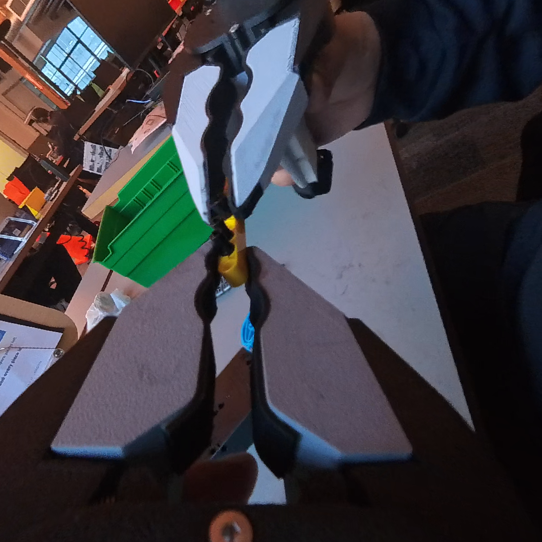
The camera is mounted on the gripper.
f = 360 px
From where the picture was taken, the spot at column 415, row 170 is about 135.9 centimeters away.
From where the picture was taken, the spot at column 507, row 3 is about 26.5 centimeters away.
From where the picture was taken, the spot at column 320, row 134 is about 24.7 centimeters away.
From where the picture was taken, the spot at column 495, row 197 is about 109.5 centimeters away.
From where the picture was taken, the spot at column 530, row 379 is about 23.0 centimeters away.
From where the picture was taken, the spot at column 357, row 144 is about 43.3 centimeters away.
